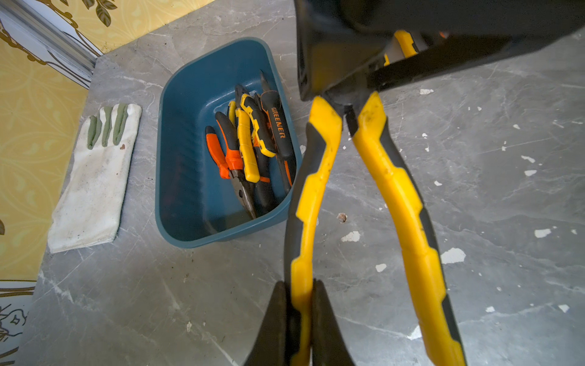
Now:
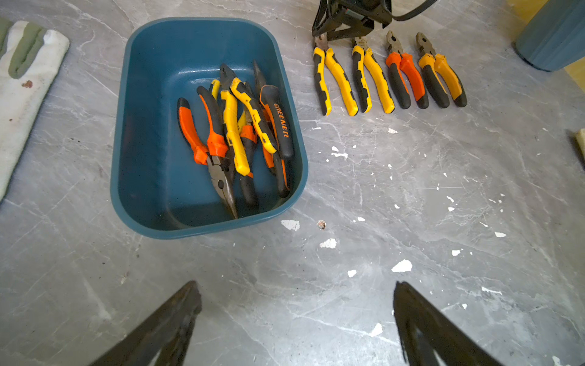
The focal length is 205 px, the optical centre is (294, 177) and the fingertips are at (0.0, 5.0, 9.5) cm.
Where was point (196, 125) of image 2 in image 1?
[221, 145]
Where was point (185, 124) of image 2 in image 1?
[211, 148]
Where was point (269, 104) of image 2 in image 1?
[268, 109]
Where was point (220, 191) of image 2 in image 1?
[241, 200]
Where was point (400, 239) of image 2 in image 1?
[445, 223]
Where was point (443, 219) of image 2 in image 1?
[515, 189]
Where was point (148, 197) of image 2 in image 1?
[187, 214]
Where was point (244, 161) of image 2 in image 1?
[253, 170]
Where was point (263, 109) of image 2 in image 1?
[265, 116]
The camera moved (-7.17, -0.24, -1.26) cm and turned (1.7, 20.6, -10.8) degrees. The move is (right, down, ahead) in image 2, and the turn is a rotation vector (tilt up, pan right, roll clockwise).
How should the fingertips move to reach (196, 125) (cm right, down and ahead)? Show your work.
Same point in image 1: (221, 145)
Lens distortion: small
Without the rotation = (221, 145) rotated by (-1.7, -20.6, 10.8) degrees = (131, 121)
Shift in x = 131 - 196 = -65 px
Pixels from centre = 131 - 294 = -163 px
Depth = (focal length * move right - pixels from centre * move ahead) / shift = (205 * (-7.17) - (-163) * (-1.26)) / (-65) = (-1469.85 - 205.38) / (-65) = -1675.23 / (-65) = 25.8 cm
Right of the camera ~ -12.3 cm
Down from the camera ~ -6.1 cm
From the fingertips = (right, down, depth) - fingertips = (-12.3, -6.1, 25.8) - (0.0, 5.0, 9.5) = (-12.3, -11.1, 16.3) cm
Between the fingers? no
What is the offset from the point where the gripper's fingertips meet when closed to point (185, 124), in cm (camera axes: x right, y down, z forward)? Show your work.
Same point in image 1: (211, 148)
Lens distortion: small
Without the rotation = (211, 148) rotated by (-1.7, -20.6, 10.8) degrees = (116, 121)
Shift in x = 116 - 185 = -69 px
Pixels from centre = 116 - 294 = -178 px
Depth = (focal length * move right - pixels from centre * move ahead) / shift = (205 * (-7.17) - (-178) * (-1.26)) / (-69) = (-1469.85 - 224.28) / (-69) = -1694.13 / (-69) = 24.6 cm
Right of the camera ~ -13.2 cm
Down from the camera ~ -5.8 cm
From the fingertips = (right, down, depth) - fingertips = (-13.2, -5.8, 24.6) - (0.0, 5.0, 9.5) = (-13.2, -10.8, 15.1) cm
Between the fingers? no
